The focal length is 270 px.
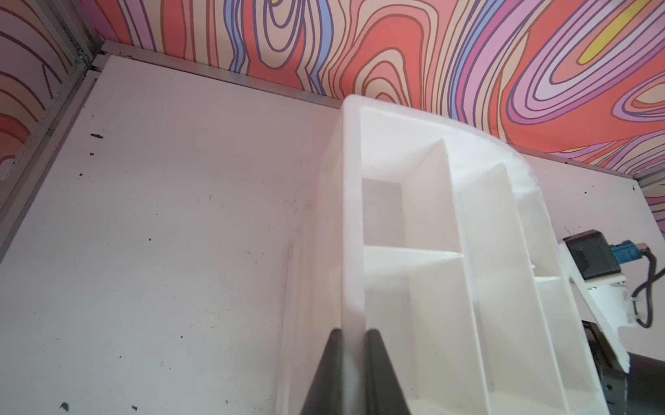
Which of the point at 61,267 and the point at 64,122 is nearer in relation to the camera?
the point at 61,267

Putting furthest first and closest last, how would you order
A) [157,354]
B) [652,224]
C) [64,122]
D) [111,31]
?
[652,224], [111,31], [64,122], [157,354]

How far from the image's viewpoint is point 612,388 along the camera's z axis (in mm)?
194

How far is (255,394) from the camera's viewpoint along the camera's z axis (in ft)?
1.01

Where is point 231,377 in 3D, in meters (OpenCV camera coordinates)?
(-0.105, 0.167, 0.308)

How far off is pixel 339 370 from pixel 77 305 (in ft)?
1.12

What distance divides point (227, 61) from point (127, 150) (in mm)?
199

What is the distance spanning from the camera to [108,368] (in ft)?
0.95

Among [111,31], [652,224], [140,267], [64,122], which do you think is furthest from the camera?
[652,224]

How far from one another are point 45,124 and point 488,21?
616 millimetres

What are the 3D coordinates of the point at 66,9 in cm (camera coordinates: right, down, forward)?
(-34.2, -24.1, 36.7)

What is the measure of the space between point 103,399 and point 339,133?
328 millimetres

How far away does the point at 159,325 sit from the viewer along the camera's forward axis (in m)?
0.31

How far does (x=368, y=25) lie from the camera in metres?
0.38

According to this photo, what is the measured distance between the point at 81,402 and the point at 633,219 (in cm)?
96.1

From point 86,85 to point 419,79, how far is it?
0.49m

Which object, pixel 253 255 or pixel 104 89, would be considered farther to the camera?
pixel 104 89

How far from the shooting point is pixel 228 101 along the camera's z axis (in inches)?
16.69

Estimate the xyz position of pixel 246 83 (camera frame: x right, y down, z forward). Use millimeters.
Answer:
(-139, -193, 452)

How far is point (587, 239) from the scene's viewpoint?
8.34 inches

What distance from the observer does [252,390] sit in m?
0.31

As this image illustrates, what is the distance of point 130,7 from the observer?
38.5 cm

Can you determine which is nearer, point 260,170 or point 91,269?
point 91,269
